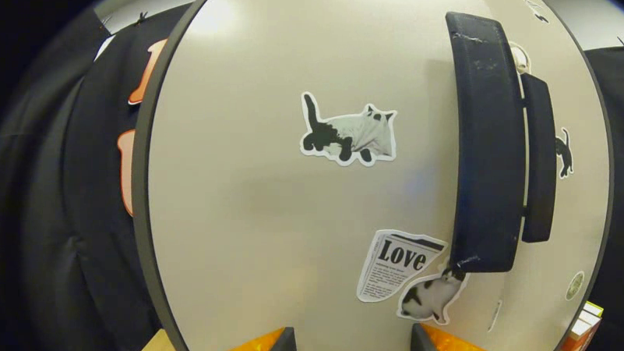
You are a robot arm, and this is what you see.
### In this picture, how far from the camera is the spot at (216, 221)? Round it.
about 15 cm

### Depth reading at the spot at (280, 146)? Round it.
about 15 cm

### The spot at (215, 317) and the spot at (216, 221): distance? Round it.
about 9 cm

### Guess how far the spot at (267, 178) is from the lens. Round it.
about 15 cm

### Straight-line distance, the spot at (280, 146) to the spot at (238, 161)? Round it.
about 3 cm

